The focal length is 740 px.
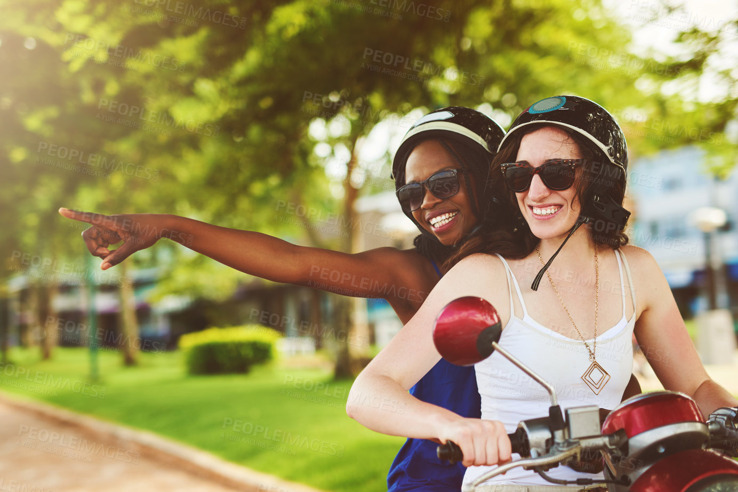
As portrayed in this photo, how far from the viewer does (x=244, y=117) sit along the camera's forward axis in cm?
686

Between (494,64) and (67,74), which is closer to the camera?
(67,74)

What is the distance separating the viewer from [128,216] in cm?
210

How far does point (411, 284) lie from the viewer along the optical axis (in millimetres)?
2477

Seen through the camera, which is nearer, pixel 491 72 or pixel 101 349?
pixel 491 72

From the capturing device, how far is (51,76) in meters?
6.71

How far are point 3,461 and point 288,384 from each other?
20.0 feet

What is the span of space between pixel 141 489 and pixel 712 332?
11272 millimetres

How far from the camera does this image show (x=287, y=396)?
12413 mm

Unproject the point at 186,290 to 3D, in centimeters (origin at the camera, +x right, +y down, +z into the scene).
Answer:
(-736, 181, 2980)

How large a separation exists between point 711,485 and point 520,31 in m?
7.21

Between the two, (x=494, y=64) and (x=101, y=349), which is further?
(x=101, y=349)

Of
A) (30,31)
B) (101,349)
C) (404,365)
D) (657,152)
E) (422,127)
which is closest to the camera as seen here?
(404,365)

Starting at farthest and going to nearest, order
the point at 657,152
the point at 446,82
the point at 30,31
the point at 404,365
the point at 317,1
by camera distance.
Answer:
1. the point at 657,152
2. the point at 446,82
3. the point at 317,1
4. the point at 30,31
5. the point at 404,365

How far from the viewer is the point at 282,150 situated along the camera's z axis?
7616 mm

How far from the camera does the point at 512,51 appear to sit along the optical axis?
28.3ft

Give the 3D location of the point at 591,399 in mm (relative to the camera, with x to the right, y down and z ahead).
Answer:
(564, 389, 1922)

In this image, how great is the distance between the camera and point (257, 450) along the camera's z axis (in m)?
8.44

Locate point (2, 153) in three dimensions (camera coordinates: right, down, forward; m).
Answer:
(-3.87, -0.98, 7.68)

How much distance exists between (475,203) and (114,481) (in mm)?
6951

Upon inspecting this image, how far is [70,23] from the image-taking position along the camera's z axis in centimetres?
539

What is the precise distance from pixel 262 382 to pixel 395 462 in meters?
14.0

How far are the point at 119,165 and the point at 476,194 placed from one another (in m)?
7.05
